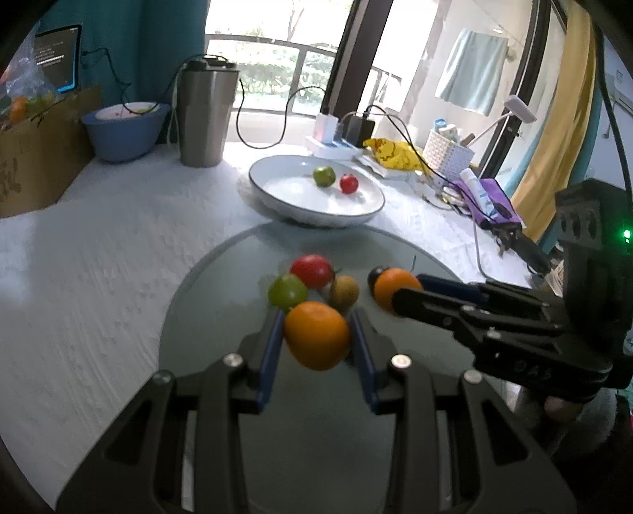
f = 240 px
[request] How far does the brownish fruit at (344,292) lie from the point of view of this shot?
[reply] 18.4 cm
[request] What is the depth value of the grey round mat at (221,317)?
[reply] 16.2 cm
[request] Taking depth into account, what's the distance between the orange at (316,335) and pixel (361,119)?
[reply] 47.0 cm
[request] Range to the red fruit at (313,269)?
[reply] 18.5 cm
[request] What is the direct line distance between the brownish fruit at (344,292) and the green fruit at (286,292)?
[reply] 4.6 cm
